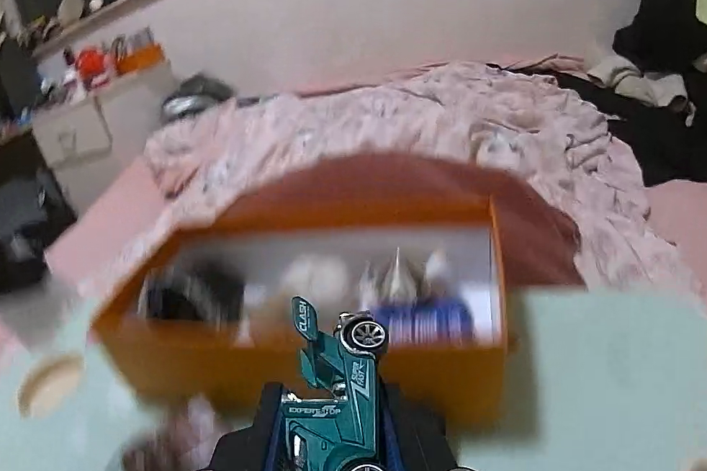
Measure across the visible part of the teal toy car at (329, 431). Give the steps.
Real span ~ 2.2 cm
Endpoints: (284, 432), (378, 430)
Apparent span = sqrt((378 - 284)**2 + (432 - 430)**2) = 94 px
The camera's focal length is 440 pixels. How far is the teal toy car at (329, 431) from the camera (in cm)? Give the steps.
Depth = focal length * real span / apparent span = 440 * 2.2 / 94 = 10.3 cm
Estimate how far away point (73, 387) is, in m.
0.30
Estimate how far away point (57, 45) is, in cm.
142.7
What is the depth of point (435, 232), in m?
0.28
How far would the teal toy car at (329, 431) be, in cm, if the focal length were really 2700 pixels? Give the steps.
Depth = focal length * real span / apparent span = 2700 * 2.2 / 94 = 63.2 cm
